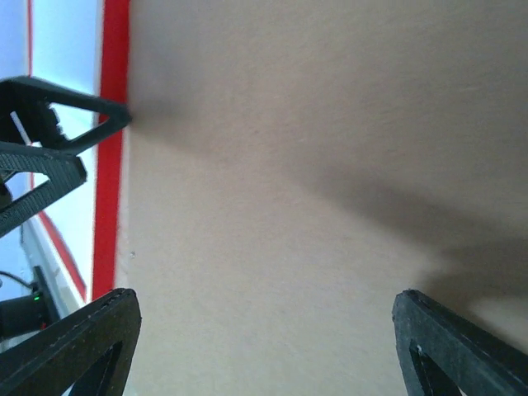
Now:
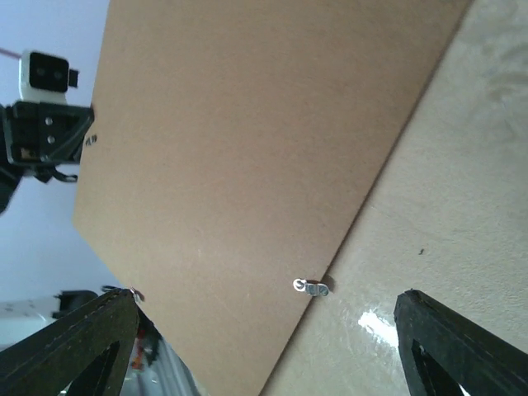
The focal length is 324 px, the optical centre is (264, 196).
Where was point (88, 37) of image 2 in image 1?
out of view
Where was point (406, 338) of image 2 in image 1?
on the gripper
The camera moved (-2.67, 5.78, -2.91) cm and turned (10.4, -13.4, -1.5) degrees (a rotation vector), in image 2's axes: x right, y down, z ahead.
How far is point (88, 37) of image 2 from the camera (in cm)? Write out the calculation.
Match in image 1: out of view, so can't triangulate
Depth by eye ≈ 72.6 cm
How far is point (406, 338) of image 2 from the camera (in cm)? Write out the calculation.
Match in image 1: it moves with the camera, so can't triangulate
Depth by eye ≈ 9.6 cm
